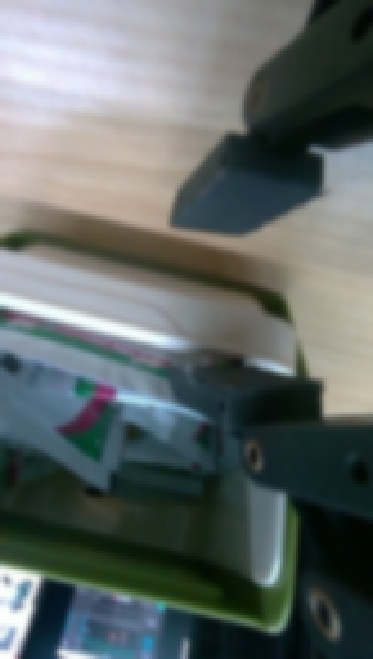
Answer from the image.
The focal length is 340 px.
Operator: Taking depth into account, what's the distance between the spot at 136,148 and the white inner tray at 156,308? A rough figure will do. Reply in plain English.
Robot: I get 0.06 meters.
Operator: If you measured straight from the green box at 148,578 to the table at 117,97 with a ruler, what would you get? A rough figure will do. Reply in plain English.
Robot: Just about 0.15 meters.
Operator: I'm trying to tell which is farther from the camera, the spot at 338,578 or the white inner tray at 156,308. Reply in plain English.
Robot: The white inner tray at 156,308 is farther.
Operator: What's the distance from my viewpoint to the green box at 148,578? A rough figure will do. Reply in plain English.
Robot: Roughly 0.11 meters.
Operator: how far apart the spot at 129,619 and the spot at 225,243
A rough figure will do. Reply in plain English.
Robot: I'd say 1.75 meters.
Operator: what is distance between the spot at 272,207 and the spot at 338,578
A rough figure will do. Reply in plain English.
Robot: They're about 0.08 meters apart.
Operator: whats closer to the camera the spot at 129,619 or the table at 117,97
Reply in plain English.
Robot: I'd say the table at 117,97.
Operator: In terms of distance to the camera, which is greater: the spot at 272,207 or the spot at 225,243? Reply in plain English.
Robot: The spot at 225,243 is the more distant one.
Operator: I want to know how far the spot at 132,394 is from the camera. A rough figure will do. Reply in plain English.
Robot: Somewhere near 0.11 meters.
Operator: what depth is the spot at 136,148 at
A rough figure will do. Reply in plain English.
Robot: Roughly 0.12 meters from the viewpoint.
